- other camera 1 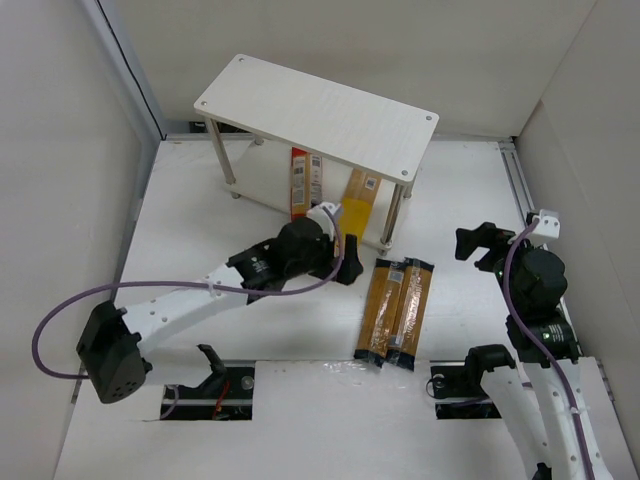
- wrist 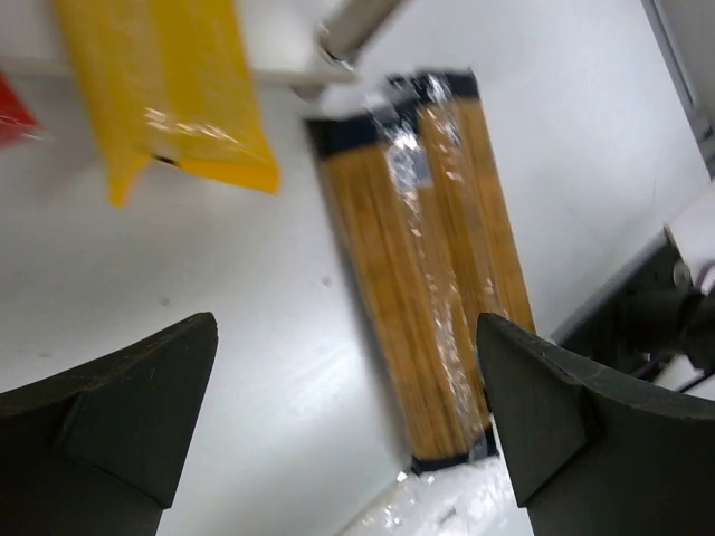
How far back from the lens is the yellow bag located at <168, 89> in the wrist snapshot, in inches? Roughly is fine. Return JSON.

{"value_in": 8}

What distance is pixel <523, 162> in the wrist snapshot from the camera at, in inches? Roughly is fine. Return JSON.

{"value_in": 16}

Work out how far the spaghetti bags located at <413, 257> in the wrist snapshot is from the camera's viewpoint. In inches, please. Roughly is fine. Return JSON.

{"value_in": 12}

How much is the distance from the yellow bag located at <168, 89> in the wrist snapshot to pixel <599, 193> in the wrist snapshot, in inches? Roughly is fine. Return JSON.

{"value_in": 16}

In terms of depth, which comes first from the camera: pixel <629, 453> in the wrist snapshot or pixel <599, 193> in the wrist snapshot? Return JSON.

{"value": "pixel <629, 453> in the wrist snapshot"}

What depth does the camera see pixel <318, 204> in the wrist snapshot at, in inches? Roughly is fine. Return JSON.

{"value_in": 13}

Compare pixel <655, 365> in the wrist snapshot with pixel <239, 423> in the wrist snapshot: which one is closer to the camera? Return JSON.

{"value": "pixel <239, 423> in the wrist snapshot"}

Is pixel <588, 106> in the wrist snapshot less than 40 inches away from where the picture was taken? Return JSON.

{"value": true}

